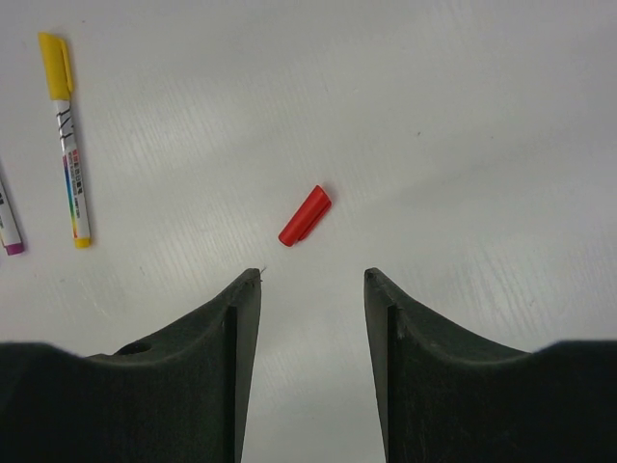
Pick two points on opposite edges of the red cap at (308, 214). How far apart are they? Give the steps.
True span ≈ 4.0 cm
Edges: (285, 244), (325, 193)
Span in the image = √((325 - 285)² + (244 - 193)²) = 65 px
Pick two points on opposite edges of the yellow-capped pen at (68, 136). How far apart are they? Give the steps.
True span ≈ 13.8 cm
Edges: (51, 35), (88, 246)
Span in the image = √((88 - 51)² + (246 - 35)²) = 214 px
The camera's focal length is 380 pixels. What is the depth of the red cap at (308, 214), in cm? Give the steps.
Distance = focal length · true span / span in the image = 380 · 4.0 / 65 = 23.4 cm
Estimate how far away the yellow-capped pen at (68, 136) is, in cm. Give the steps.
Distance = focal length · true span / span in the image = 380 · 13.8 / 214 = 24.5 cm
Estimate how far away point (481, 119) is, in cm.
21.1
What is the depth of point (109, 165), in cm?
25.5
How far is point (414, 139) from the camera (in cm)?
21.9
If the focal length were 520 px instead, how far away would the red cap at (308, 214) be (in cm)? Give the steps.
Distance = focal length · true span / span in the image = 520 · 4.0 / 65 = 32.0 cm
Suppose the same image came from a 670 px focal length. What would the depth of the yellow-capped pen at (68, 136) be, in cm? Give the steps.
Distance = focal length · true span / span in the image = 670 · 13.8 / 214 = 43.2 cm
